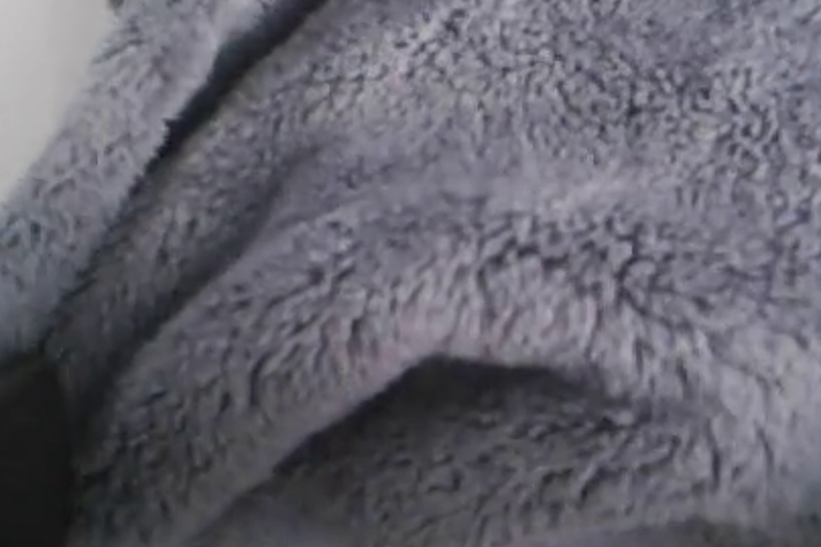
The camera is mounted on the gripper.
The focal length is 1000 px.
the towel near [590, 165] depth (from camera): 11.0 centimeters
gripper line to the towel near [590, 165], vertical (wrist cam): 3.9 centimeters up
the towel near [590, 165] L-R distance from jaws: 1.2 centimeters to the right
